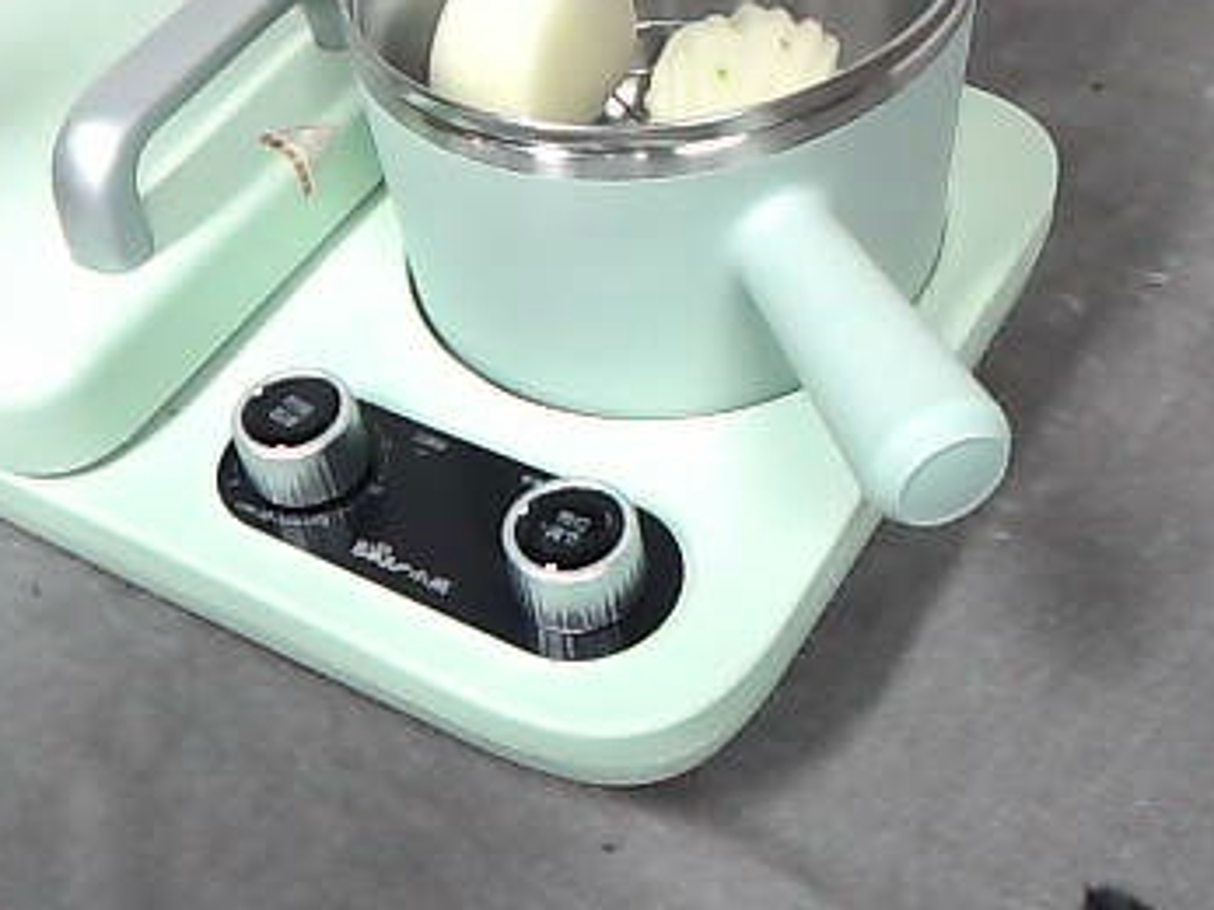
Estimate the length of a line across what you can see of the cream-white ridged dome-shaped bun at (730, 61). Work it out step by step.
Real size ≈ 4.7 cm
Endpoints: (648, 91), (826, 28)
Size in the image = √((826 − 648)² + (91 − 28)²) = 189 px
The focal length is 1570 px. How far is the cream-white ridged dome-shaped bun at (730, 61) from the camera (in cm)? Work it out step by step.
Depth = focal length × real size ÷ size in the image = 1570 × 4.7 ÷ 189 = 39.0 cm
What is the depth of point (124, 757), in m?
0.44
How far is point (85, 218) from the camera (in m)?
0.42
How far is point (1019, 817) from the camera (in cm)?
38.9
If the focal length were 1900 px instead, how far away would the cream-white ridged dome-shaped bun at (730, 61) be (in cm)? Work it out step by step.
Depth = focal length × real size ÷ size in the image = 1900 × 4.7 ÷ 189 = 47.2 cm
